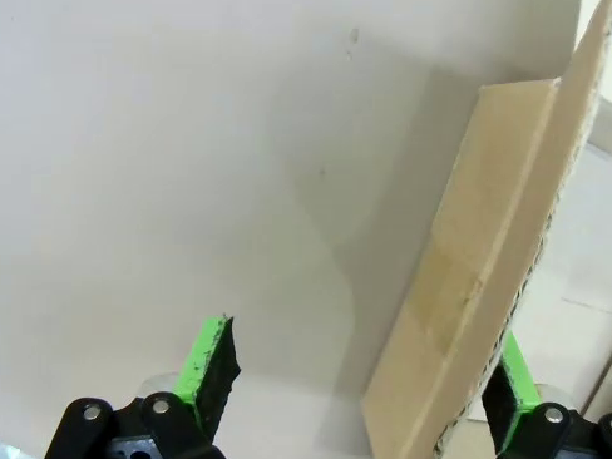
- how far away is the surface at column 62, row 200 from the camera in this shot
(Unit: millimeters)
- 291 millimeters
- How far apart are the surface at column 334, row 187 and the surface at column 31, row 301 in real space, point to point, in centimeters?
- 24.6 centimeters
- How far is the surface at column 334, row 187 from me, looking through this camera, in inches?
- 11.7 inches
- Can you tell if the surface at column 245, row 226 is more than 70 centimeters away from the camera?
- nope
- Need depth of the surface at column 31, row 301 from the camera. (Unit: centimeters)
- 30.6 centimeters
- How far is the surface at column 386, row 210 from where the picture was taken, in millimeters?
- 303 millimeters
